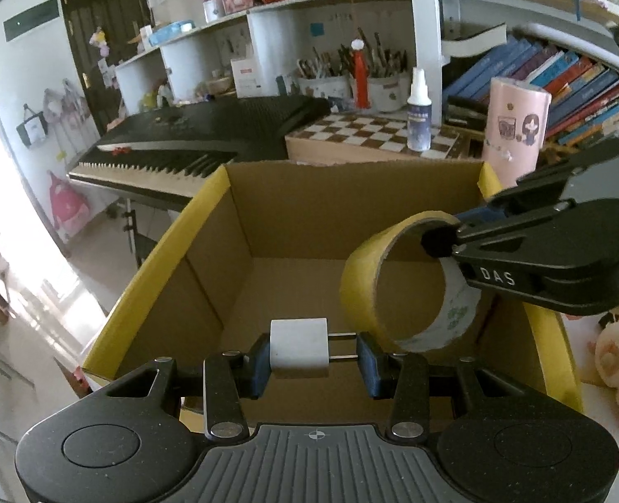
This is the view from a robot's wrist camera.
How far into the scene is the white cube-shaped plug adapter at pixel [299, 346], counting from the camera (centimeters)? 13.3 cm.
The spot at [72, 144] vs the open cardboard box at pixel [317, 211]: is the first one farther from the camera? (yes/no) Yes.
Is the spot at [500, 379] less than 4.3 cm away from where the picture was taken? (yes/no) No.
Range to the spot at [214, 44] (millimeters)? 902 mm.
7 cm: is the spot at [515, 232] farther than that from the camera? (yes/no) Yes.
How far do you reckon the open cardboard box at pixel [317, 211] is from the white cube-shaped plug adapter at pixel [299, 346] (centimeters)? 17.5 cm.
